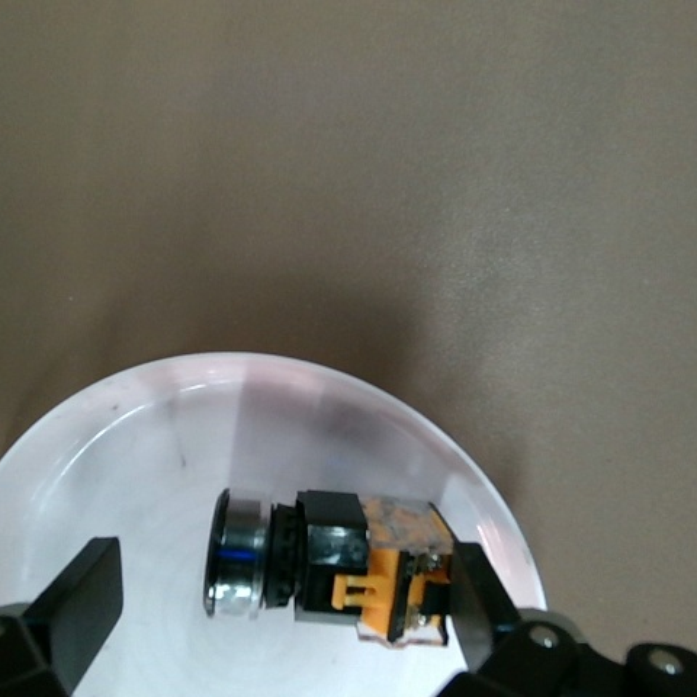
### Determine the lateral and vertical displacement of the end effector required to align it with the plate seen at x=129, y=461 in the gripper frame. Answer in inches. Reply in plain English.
To line the gripper up with the plate seen at x=129, y=461 in its own frame, it should move 2.1 inches to the left and 0.9 inches up.

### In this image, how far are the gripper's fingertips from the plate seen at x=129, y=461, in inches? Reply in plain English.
The straight-line distance between the gripper tips and the plate seen at x=129, y=461 is 2.4 inches.

